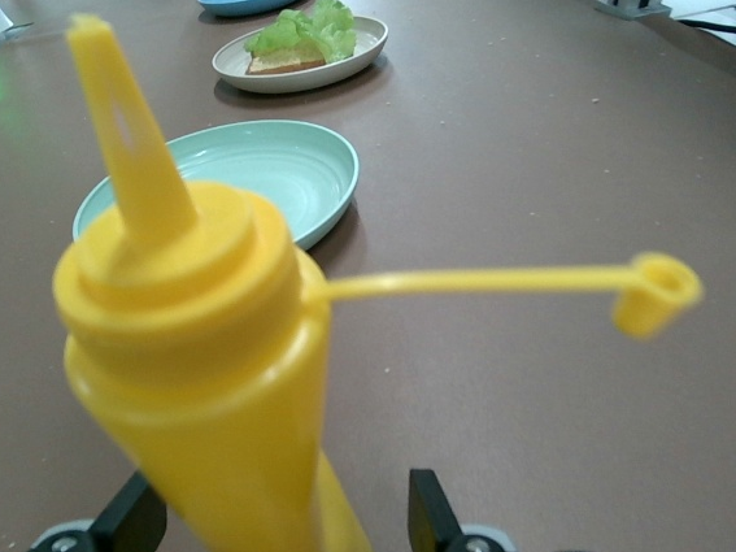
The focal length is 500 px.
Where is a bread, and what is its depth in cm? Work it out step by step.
Location: (290, 60)
Opposite edges: (248, 66), (321, 55)
Size in the image = √((321 − 248)² + (66 − 55)²) = 74 px
True size ≈ 8.0 cm
Distance = focal length × true size ÷ size in the image = 500 × 8.0 ÷ 74 = 54.1 cm
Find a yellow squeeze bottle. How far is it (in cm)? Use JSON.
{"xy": [195, 359], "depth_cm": 6.8}
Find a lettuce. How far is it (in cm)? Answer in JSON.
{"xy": [327, 29], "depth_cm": 53.7}
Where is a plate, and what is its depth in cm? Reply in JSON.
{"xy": [299, 164], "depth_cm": 38.7}
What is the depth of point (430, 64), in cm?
52.3
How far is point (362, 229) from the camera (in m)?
0.33
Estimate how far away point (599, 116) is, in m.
0.39
